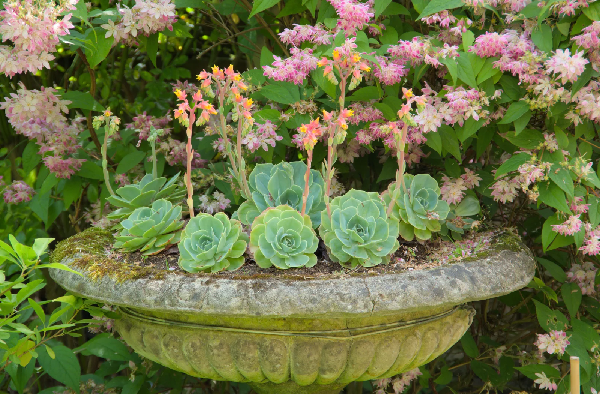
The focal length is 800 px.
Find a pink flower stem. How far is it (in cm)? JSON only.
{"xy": [333, 147], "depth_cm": 110.9}
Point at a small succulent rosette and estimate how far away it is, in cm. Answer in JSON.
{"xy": [283, 190], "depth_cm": 114.0}
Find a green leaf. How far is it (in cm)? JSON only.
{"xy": [539, 370], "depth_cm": 123.7}
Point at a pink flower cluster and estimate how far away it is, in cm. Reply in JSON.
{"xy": [292, 66], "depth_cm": 109.4}
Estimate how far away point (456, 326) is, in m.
1.09
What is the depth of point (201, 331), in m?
1.00
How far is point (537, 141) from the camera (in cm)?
111.0
